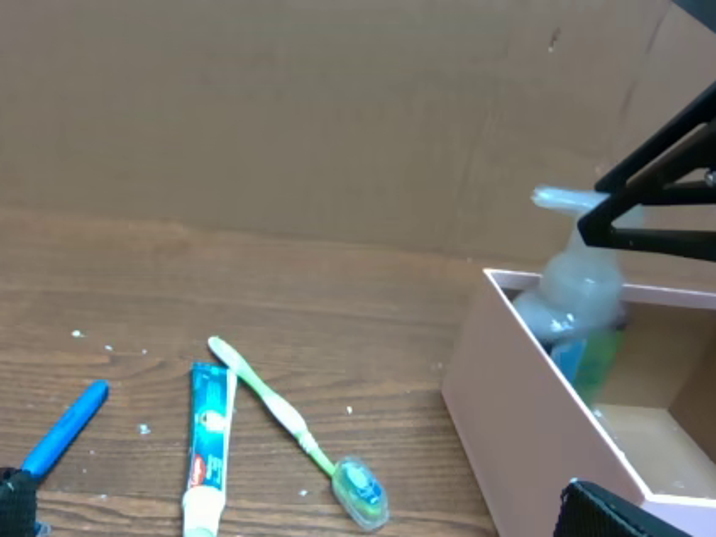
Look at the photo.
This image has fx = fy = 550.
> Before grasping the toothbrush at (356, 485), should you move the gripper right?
yes
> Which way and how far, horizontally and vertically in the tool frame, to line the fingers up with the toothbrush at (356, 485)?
right: 34mm, down: 146mm
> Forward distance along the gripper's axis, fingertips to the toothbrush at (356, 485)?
about 155mm
